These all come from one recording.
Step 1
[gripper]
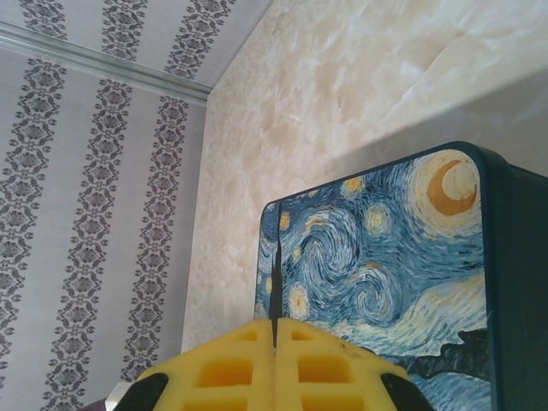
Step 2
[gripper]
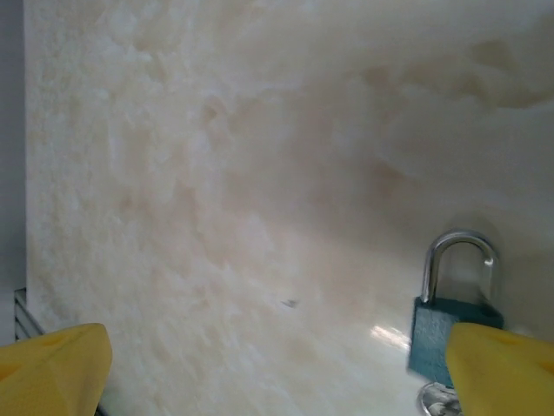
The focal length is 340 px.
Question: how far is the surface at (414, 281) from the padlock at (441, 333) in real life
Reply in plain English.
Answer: My estimate is 1.9 cm.

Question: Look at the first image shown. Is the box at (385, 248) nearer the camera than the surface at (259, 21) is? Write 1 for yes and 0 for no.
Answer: 1

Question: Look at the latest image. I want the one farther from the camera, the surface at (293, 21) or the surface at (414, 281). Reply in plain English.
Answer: That would be the surface at (293, 21).

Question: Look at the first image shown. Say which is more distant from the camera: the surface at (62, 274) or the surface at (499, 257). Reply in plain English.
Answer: That would be the surface at (62, 274).

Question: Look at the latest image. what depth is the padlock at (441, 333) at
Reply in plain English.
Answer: Looks like 10.8 cm.

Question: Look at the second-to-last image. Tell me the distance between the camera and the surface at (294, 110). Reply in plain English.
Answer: Its depth is about 40.0 cm.

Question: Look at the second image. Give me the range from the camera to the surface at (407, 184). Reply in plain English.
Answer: The surface at (407, 184) sits about 12.0 cm away.

